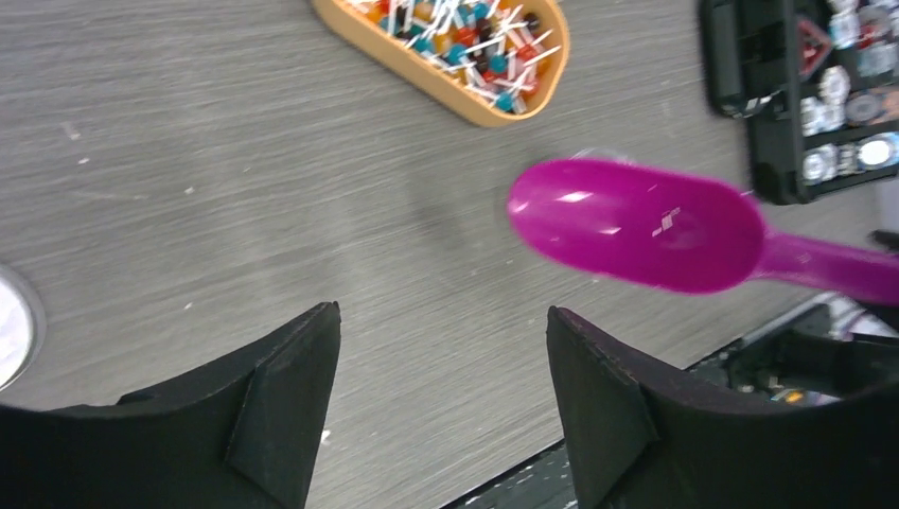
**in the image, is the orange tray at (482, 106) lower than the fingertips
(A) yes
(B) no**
B

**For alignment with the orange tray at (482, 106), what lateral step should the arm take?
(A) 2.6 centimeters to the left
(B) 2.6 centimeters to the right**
B

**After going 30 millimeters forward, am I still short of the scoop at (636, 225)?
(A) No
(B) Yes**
B

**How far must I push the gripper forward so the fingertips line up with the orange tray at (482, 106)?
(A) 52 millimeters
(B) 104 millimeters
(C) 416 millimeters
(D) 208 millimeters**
D

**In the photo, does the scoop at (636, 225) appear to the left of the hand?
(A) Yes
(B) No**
B

